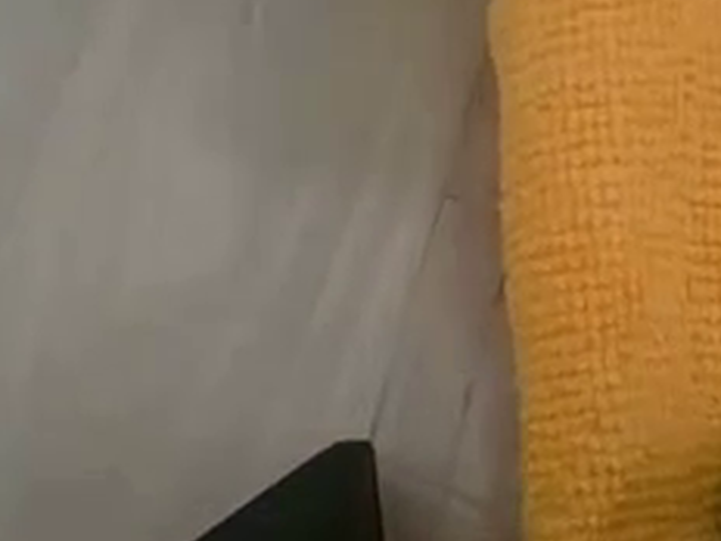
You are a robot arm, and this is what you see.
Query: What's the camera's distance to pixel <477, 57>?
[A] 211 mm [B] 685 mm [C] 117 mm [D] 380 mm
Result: C
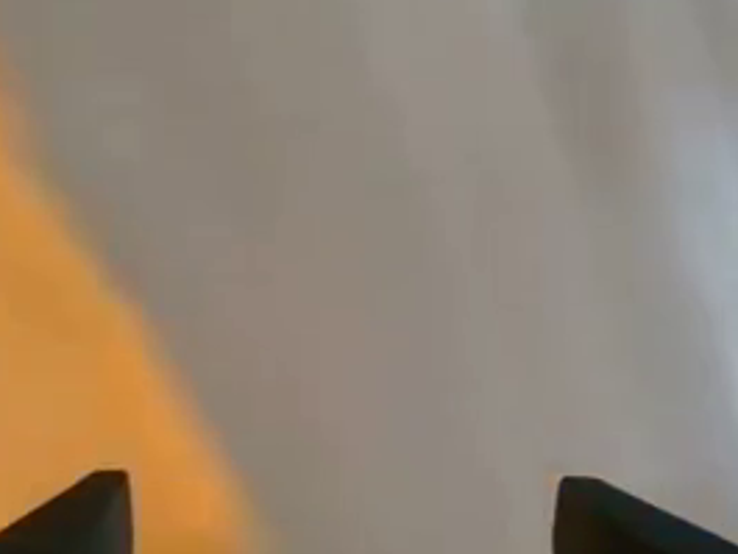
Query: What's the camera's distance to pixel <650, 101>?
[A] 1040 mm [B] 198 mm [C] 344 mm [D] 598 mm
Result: C
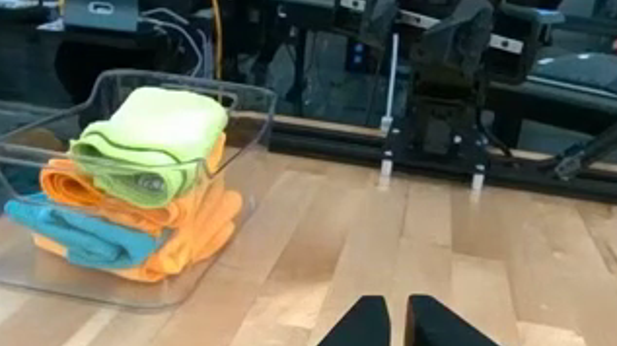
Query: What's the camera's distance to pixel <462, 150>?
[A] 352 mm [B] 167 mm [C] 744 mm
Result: C
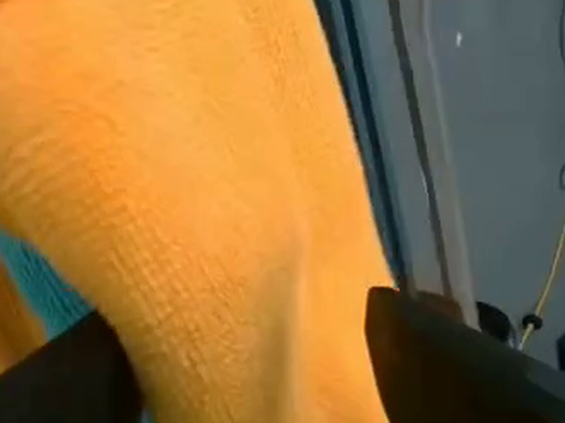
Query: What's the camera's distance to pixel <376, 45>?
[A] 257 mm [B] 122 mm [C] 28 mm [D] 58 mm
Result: A
